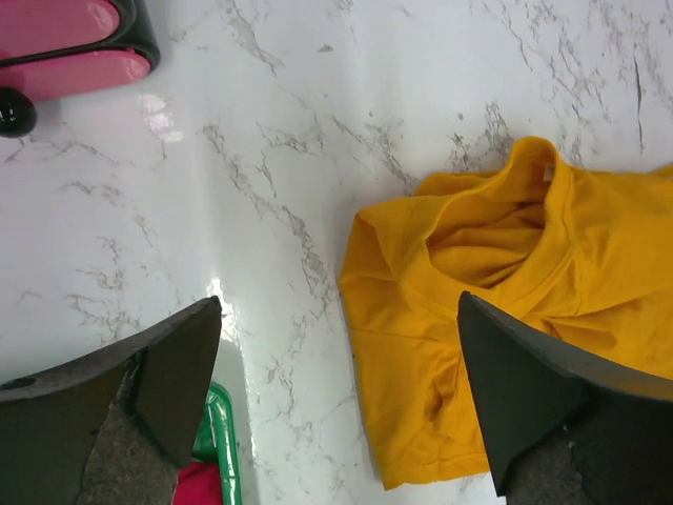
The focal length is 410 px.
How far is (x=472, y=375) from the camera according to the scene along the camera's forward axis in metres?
0.134

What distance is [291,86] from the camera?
323 millimetres

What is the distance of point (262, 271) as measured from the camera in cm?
32.5

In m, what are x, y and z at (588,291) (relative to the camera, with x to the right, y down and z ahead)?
(0.193, 0.030, 0.322)

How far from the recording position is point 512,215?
0.327m

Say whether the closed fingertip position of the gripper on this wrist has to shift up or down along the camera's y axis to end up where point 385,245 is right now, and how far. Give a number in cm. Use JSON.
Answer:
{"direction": "up", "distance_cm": 2.4}

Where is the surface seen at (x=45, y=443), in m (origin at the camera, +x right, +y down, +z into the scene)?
(-0.045, 0.029, 0.062)

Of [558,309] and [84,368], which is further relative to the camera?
[558,309]

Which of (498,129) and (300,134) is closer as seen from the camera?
(300,134)

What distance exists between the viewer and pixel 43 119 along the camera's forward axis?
0.290 metres

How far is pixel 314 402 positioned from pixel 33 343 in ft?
0.700

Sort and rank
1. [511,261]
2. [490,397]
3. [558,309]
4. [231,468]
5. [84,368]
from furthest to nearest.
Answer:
[558,309], [511,261], [231,468], [490,397], [84,368]

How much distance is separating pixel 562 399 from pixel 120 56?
290 mm

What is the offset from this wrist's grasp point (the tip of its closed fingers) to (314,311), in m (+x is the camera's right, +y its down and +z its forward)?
(-0.021, 0.028, 0.185)

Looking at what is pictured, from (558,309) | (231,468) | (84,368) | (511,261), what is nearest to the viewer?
(84,368)

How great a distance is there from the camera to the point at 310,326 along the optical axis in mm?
334

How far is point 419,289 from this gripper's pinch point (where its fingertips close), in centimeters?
13.7

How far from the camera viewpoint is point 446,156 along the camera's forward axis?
35.0 cm

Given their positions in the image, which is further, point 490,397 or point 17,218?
point 17,218

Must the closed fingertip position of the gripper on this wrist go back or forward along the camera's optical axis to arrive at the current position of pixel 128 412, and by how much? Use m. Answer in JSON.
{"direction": "back", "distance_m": 0.064}

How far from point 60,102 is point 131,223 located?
3.85 inches

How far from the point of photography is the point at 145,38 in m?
0.256

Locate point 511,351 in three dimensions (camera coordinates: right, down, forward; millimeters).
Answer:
(42, 25, 103)

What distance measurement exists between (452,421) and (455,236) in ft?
0.508

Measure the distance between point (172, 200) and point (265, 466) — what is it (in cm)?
22.3

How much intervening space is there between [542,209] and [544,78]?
13.6 centimetres

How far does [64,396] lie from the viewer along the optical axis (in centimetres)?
6.6
